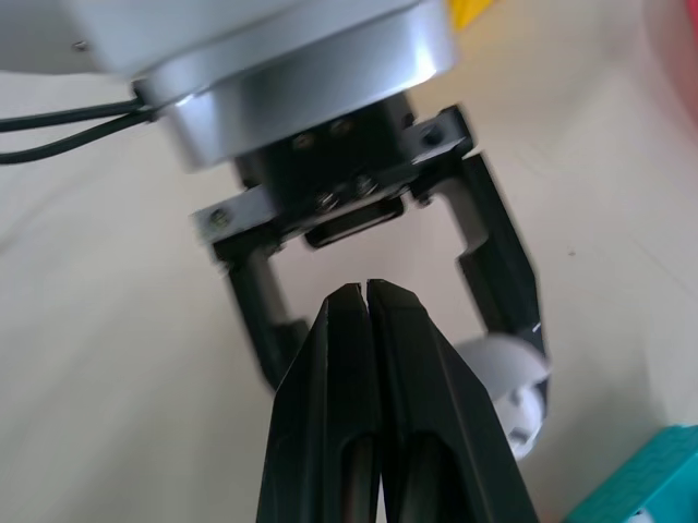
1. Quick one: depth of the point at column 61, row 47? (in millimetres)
103mm.
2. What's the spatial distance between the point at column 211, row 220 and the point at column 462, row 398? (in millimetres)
90mm.
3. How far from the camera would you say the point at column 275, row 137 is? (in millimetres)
84mm.
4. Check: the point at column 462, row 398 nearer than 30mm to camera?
No.
